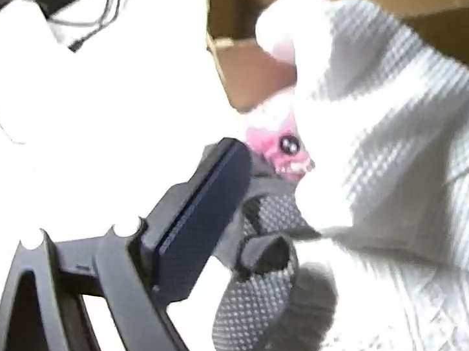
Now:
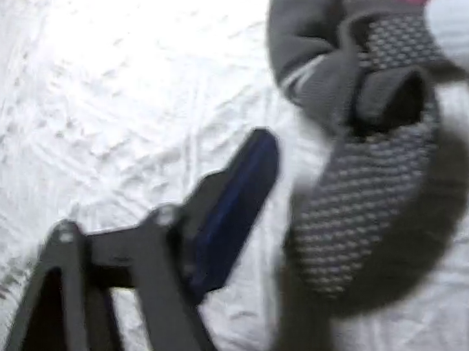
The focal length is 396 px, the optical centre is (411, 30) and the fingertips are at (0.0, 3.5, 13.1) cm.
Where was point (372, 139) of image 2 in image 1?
[253, 279]
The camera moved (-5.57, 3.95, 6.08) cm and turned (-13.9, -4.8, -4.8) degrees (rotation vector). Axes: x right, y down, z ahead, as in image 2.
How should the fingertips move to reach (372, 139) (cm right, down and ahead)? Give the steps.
Same point in image 1: (253, 279)
Lens distortion: too large to triangulate
Depth ≈ 11.2 cm
Right of the camera = (x - centre x) · depth / focal length = (372 - 411) · 11.2 / 396 = -1.1 cm
Down from the camera = (y - centre y) · depth / focal length = (139 - 30) · 11.2 / 396 = 3.1 cm
From the fingertips = (right, down, depth) - fingertips = (-1.1, 3.1, 11.2) - (0.0, 3.5, 13.1) = (-1.1, -0.4, -1.9) cm
Between the fingers? yes
